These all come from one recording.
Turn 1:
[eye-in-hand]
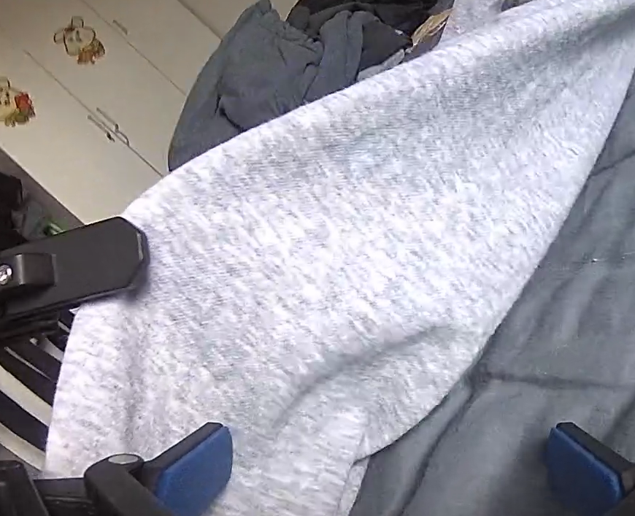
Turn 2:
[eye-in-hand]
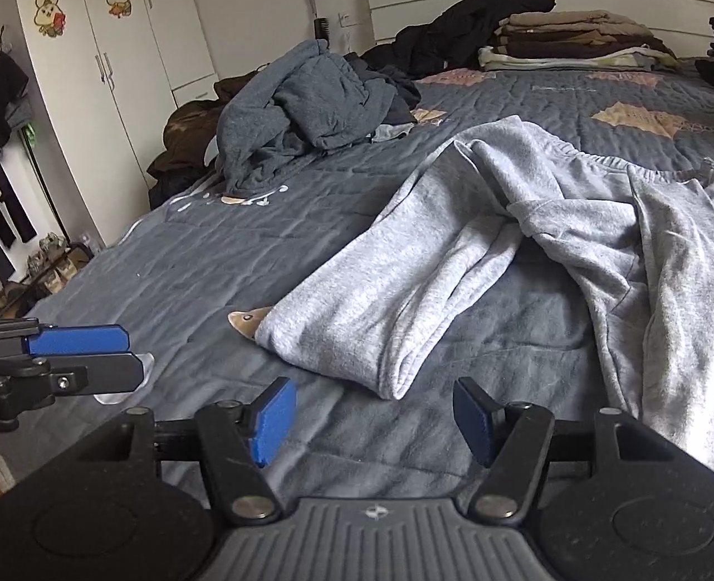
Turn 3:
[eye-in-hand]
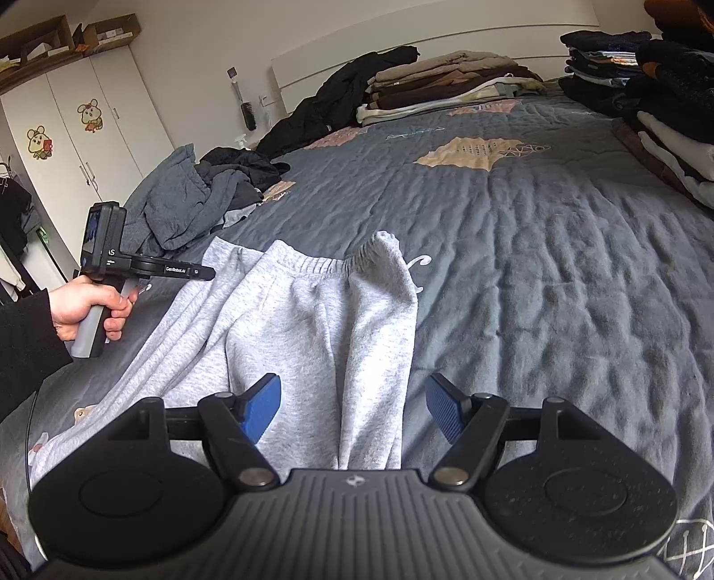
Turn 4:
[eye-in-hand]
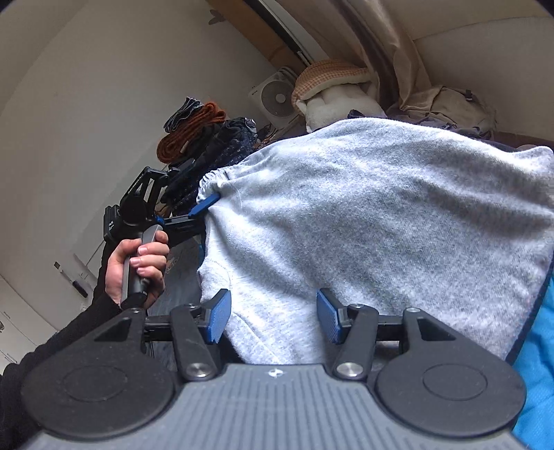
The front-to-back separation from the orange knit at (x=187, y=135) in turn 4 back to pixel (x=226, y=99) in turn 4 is 1.110 m.
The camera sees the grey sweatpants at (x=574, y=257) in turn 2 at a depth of 0.307 m.
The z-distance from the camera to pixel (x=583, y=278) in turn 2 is 0.301 m.
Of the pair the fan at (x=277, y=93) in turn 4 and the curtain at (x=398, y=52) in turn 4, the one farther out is the fan.
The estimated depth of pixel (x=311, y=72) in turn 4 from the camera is 1.260 m.
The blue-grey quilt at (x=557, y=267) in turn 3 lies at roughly 0.261 m from the camera.
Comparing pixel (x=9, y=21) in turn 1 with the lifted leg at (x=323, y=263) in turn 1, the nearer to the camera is the lifted leg at (x=323, y=263) in turn 1.
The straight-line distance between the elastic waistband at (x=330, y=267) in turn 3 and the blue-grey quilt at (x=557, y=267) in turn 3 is 0.240 m.
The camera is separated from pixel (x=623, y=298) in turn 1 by 0.159 m.
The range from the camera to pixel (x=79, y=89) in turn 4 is 1.396 m.
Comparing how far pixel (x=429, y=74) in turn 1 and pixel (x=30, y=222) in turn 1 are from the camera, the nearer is pixel (x=429, y=74) in turn 1.
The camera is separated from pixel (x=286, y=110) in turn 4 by 1.818 m.
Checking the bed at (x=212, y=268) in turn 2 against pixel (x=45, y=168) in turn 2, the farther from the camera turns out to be pixel (x=45, y=168) in turn 2.
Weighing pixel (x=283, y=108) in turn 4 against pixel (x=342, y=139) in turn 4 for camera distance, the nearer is pixel (x=342, y=139) in turn 4.
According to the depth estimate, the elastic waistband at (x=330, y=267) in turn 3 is 0.373 m from the camera.
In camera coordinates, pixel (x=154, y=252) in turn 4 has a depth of 0.318 m.
